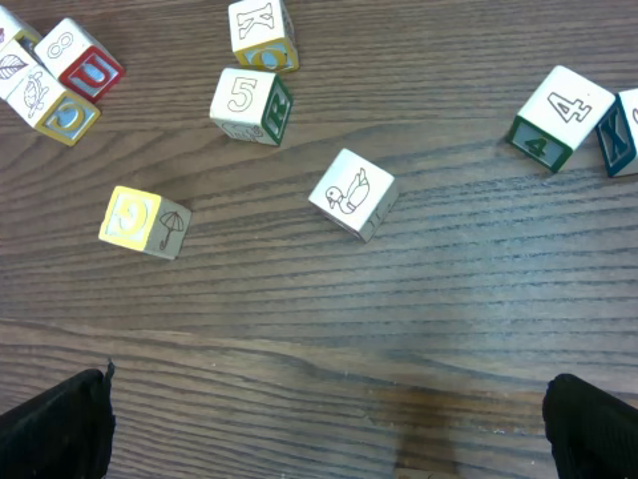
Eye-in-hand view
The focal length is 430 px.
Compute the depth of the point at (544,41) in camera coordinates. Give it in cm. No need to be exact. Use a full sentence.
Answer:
The point at (544,41) sits 22 centimetres from the camera.
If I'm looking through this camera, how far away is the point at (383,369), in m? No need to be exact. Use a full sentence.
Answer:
The point at (383,369) has a depth from the camera of 0.21 metres.
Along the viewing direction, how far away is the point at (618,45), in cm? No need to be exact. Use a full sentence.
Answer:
The distance from the camera to the point at (618,45) is 21 centimetres.
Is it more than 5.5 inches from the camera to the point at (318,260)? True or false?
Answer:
true
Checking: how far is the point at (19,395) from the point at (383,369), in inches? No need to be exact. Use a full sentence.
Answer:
The point at (19,395) and the point at (383,369) sit about 8 inches from each other.
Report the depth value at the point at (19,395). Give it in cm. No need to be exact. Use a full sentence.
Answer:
In camera coordinates, the point at (19,395) has a depth of 26 centimetres.
